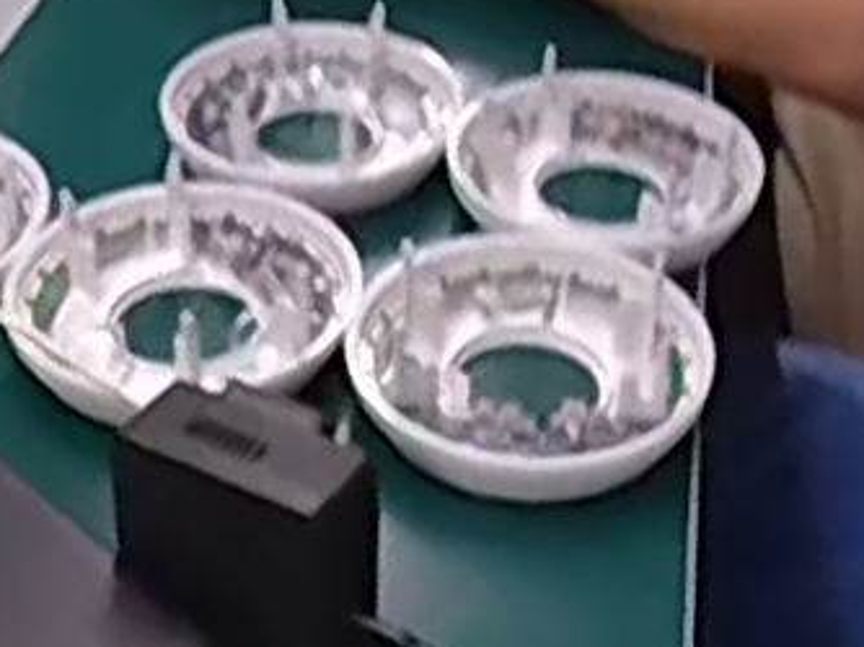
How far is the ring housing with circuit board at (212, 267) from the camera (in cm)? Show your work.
Edge pixels: (11, 339), (363, 271)
Real span ≈ 14.0 cm
Apparent span = sqrt((363 - 11)^2 + (339 - 271)^2) = 359 px
Focal length ≈ 1790 px
Depth = focal length * real span / apparent span = 1790 * 14.0 / 359 = 69.8 cm
